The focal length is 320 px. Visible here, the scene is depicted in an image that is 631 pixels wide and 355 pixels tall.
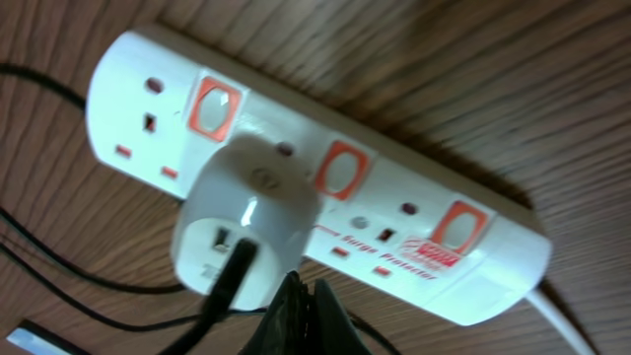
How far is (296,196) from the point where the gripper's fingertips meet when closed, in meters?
0.033

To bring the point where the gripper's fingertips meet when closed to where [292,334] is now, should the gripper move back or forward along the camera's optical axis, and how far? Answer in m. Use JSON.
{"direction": "back", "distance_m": 0.033}

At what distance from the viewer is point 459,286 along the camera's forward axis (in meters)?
0.144

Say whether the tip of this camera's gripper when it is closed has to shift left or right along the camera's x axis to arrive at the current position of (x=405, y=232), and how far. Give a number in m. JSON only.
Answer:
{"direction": "right", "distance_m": 0.038}

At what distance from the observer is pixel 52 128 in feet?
0.579

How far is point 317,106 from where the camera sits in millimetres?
130

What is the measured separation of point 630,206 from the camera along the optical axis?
0.437 ft

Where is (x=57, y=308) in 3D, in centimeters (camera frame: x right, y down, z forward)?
(-26.0, 13.5, 32.3)

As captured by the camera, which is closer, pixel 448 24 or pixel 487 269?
pixel 448 24

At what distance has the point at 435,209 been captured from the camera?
0.125m

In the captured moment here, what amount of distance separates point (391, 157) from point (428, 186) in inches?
0.70

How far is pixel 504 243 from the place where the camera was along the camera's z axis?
5.09 inches

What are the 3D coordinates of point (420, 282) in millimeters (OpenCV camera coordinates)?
(50, 50, 149)

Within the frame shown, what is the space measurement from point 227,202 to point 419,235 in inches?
3.07

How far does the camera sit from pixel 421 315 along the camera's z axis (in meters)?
0.204

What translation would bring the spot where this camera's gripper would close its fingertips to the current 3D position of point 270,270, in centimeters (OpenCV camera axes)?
(-1.4, -0.3, 1.5)

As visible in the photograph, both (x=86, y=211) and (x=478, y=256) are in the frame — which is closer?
(x=478, y=256)

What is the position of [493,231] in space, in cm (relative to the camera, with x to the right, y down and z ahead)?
(7.3, 2.2, 12.8)

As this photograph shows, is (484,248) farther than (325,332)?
Yes

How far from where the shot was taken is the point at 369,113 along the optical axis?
132 millimetres

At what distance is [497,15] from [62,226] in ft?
0.951

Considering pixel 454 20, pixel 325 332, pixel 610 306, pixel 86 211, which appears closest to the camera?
pixel 325 332

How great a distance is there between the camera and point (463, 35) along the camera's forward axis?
109mm

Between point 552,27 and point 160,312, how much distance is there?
0.323 meters

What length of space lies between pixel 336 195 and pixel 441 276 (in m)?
0.063

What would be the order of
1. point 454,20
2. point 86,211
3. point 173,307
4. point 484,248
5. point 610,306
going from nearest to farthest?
point 454,20
point 484,248
point 610,306
point 86,211
point 173,307

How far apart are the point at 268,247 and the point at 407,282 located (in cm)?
8.0
